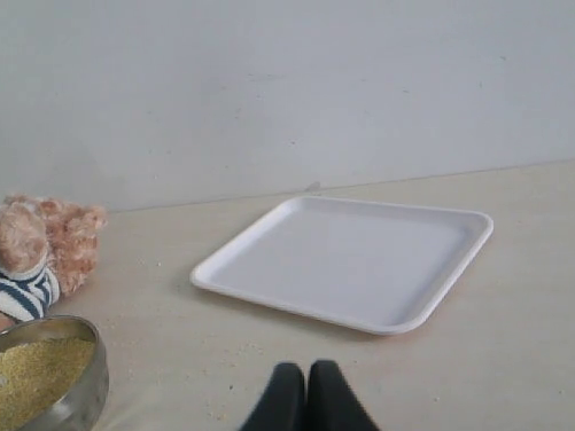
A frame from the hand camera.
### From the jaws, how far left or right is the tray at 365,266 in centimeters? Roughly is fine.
Right by 6 cm

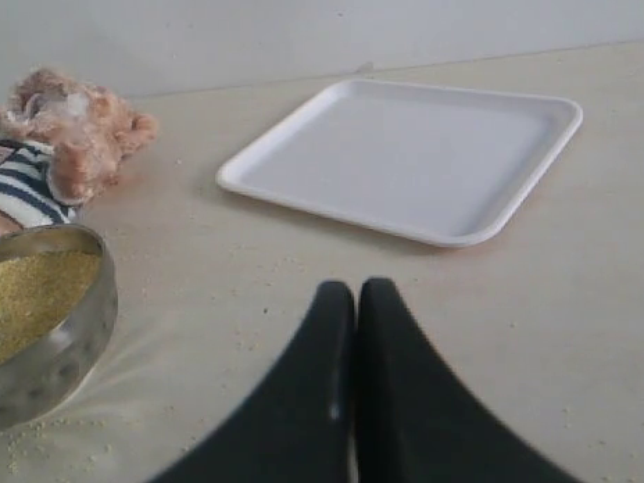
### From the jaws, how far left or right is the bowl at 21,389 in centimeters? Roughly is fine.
Left by 17 cm

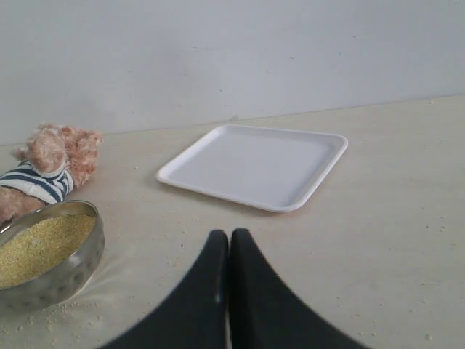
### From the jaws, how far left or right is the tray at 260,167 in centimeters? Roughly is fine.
Right by 5 cm

